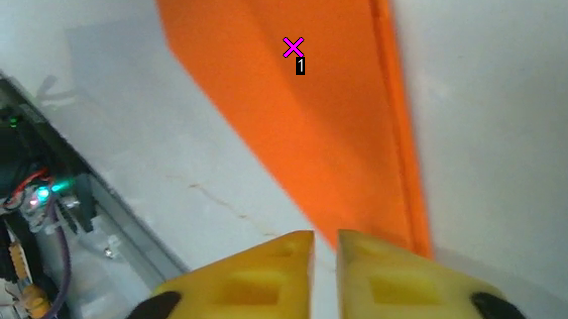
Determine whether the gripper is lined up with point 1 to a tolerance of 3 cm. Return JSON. {"value": false}
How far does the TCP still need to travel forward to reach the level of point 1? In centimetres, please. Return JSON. {"value_cm": 2.9}
